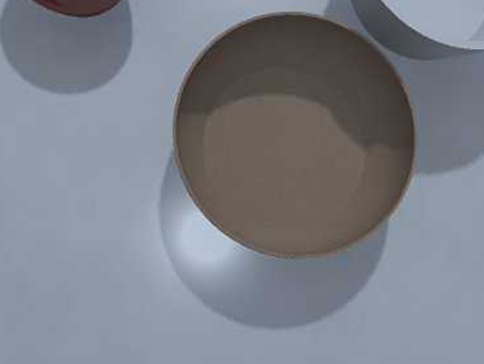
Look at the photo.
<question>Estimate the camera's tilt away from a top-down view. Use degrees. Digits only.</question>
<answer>11</answer>
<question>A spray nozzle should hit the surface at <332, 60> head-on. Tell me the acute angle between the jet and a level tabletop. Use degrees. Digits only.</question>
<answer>33</answer>
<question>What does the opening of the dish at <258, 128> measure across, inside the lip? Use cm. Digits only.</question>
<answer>15</answer>
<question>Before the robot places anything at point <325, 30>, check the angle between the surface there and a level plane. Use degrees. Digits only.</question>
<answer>82</answer>
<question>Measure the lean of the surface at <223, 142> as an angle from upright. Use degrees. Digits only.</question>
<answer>90</answer>
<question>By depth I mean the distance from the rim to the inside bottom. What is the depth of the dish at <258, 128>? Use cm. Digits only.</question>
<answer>4</answer>
